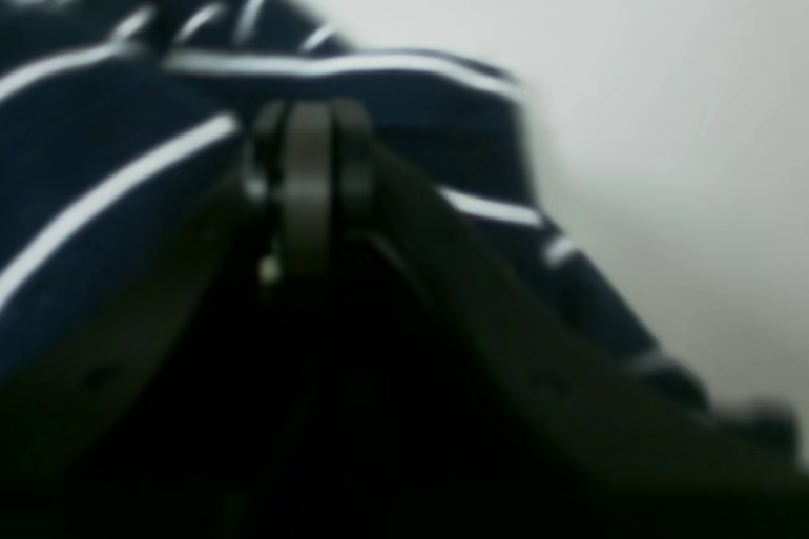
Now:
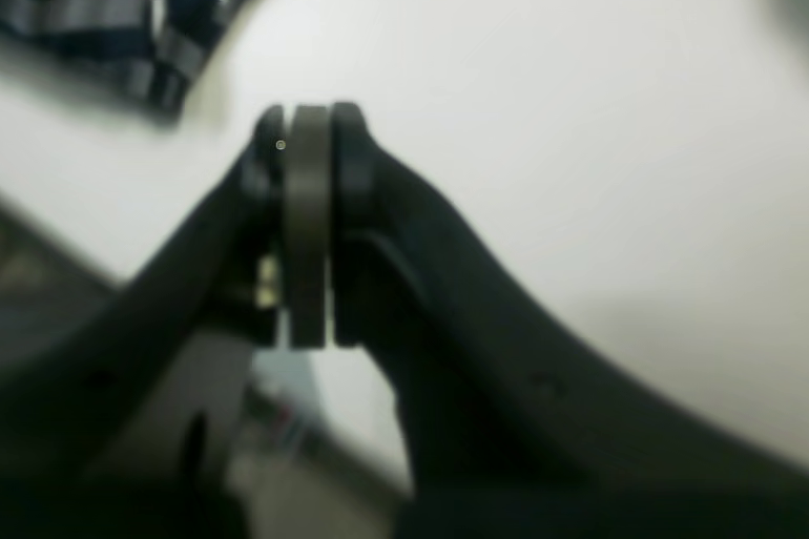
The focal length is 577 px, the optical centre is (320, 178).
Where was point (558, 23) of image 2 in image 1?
out of view
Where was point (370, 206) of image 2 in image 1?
on the gripper
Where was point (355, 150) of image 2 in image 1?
on the gripper
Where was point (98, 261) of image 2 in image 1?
out of view
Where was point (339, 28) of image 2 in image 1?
out of view
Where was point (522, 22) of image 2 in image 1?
out of view
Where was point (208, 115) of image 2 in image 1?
out of view
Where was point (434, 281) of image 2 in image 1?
on the gripper
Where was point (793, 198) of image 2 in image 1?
out of view
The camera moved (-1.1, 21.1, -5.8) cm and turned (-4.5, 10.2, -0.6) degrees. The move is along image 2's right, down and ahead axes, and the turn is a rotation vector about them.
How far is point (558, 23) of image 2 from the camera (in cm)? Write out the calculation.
Same point in image 1: out of view, so can't triangulate
Depth by eye ≈ 18.1 cm
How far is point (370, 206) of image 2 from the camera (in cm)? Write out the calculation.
Same point in image 1: it moves with the camera, so can't triangulate
Depth by eye ≈ 8.8 cm
